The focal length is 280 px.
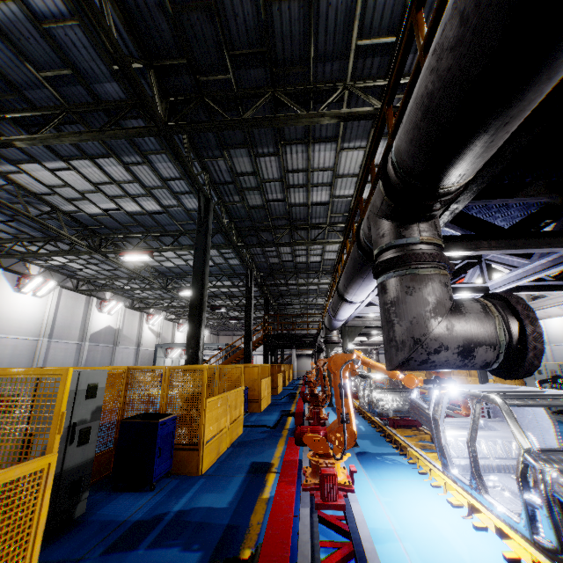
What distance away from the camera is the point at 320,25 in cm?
600

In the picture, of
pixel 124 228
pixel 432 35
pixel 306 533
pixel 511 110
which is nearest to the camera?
pixel 511 110

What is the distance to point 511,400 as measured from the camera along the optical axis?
3701 millimetres

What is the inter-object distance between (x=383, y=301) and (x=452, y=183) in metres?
0.87

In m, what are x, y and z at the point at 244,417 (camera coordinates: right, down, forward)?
(-1.63, 6.05, 12.53)

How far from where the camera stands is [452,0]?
1010 millimetres

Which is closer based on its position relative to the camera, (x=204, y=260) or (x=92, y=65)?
(x=92, y=65)

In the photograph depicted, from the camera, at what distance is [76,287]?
23.1 meters

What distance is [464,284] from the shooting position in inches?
191

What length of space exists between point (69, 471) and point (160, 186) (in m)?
9.91

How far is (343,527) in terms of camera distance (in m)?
3.77

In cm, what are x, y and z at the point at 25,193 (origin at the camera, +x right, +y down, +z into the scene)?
(-1042, -359, 1144)

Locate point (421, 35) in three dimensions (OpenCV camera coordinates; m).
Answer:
(1.27, -2.22, 2.54)

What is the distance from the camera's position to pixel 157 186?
11336 millimetres

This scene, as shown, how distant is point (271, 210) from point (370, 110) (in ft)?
22.9

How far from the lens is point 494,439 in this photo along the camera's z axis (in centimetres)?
508

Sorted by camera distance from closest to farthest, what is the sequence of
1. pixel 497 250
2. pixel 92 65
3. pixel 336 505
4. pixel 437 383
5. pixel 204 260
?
pixel 497 250 < pixel 336 505 < pixel 437 383 < pixel 92 65 < pixel 204 260

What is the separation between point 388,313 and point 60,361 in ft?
87.9

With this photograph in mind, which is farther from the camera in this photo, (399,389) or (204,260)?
(399,389)

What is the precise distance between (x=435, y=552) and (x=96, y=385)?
549 centimetres

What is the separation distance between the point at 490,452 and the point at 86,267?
949 inches

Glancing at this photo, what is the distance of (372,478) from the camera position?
19.1 ft

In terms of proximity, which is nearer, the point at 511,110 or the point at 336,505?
the point at 511,110
